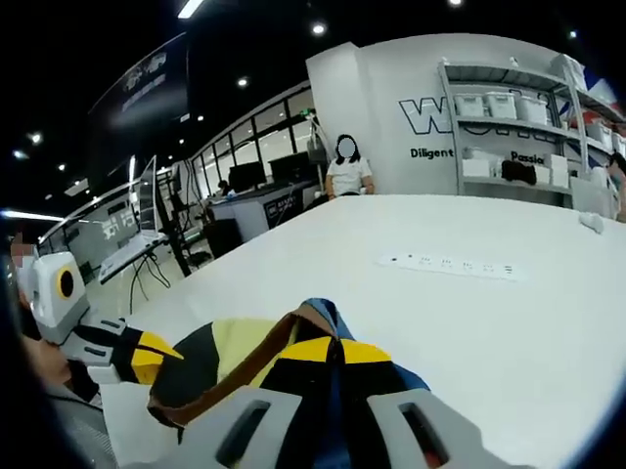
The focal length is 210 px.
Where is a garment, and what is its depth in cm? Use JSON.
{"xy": [348, 175], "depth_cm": 204.6}
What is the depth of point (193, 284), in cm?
44.1
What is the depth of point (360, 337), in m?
0.229
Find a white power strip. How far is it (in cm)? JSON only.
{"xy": [424, 263], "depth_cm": 34.9}
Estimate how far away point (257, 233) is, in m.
2.188
